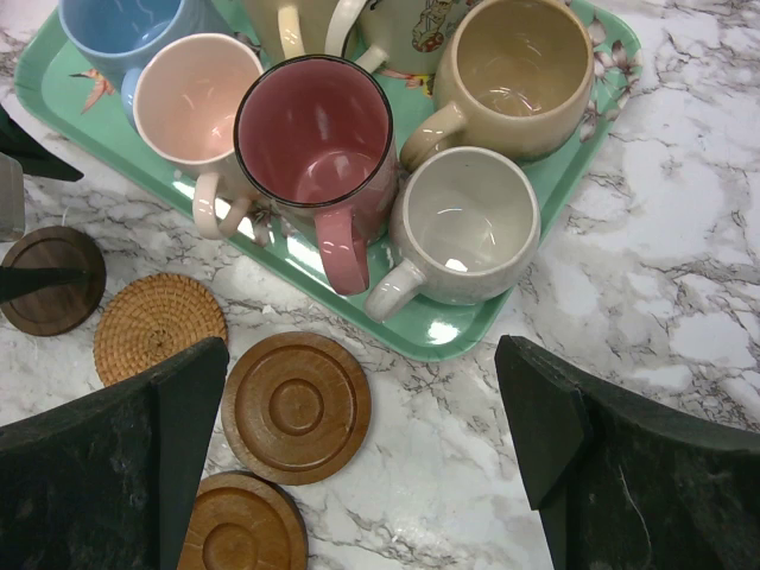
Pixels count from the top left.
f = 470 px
In the pointing direction, the distance still to close between the jaws and the tan coaster at (162,314) is fourteen centimetres.
The approach-axis offset between the TCP and the pink cup at (315,147) is twenty-one centimetres.
The forward offset of the blue cup at (120,35) from the gripper's fingertips along the tool axis is twenty-nine centimetres.
Seen from the wrist camera, the tan coaster at (162,314) is offset from the fingertips by sixteen centimetres left.
Relative to the end effector, the pink cup at (315,147) falls on the left.
